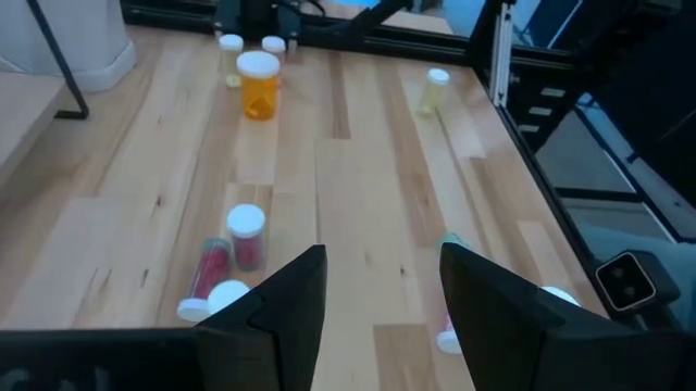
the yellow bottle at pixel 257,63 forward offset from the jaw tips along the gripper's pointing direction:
313 millimetres.
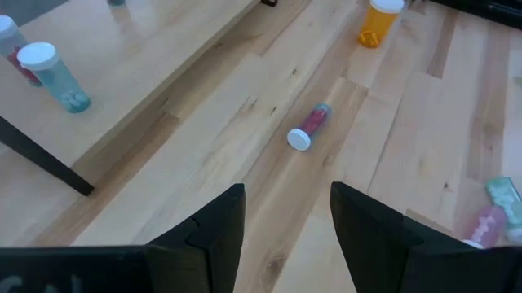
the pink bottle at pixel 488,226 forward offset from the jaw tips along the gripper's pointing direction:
125 millimetres.
